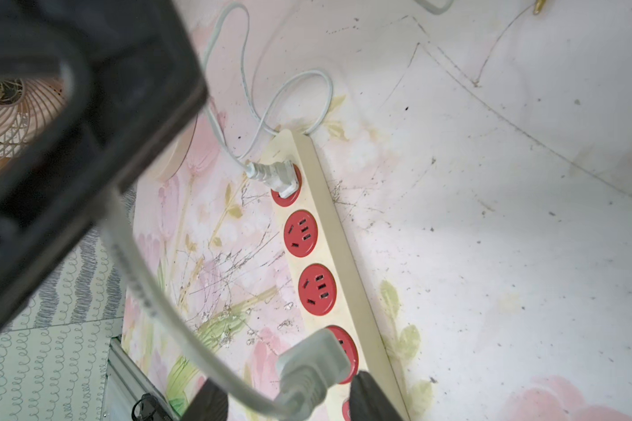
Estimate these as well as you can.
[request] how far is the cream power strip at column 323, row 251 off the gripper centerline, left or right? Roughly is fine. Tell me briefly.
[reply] 0.03 m right, approximately.
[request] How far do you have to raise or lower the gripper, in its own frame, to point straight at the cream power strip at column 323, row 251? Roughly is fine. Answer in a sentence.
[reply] The gripper should go 0.04 m down.
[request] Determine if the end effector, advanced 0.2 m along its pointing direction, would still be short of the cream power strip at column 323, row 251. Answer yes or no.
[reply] No.
